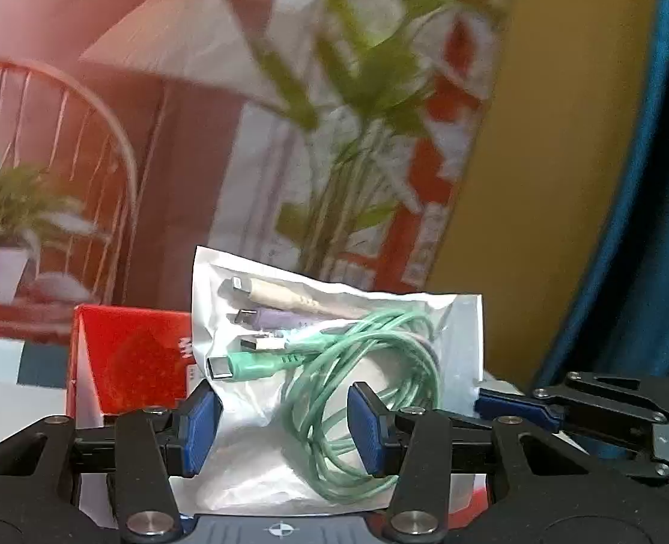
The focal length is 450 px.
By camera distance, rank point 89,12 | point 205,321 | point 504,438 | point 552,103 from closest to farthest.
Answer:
point 504,438 < point 205,321 < point 89,12 < point 552,103

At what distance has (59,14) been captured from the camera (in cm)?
37.4

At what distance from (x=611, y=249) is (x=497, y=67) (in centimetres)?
33.6

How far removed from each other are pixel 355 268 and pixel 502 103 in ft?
1.171

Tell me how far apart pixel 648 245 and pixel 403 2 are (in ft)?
1.640

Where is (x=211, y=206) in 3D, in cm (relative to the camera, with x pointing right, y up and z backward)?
(-15.3, 8.3, -54.7)

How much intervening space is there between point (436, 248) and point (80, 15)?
605 millimetres

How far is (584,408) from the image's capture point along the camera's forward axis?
205 millimetres

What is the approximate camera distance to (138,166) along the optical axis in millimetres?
488

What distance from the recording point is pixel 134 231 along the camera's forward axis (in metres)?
0.518

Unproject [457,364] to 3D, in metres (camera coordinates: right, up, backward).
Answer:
(0.060, -0.044, -0.211)

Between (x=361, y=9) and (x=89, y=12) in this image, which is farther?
(x=361, y=9)

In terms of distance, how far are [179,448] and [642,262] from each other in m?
0.708

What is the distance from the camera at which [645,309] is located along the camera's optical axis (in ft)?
1.723

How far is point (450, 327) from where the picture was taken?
0.216 metres

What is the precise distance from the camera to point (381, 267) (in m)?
0.687

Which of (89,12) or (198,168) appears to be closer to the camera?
(89,12)

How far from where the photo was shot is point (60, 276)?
497 millimetres

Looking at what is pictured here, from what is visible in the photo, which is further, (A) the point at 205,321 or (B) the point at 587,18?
(B) the point at 587,18

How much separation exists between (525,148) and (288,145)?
1.294 ft

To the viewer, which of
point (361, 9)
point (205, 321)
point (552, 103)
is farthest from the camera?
point (552, 103)

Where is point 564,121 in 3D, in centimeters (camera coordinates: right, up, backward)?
(39.3, 25.0, -65.9)

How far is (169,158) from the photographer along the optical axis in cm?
50.0
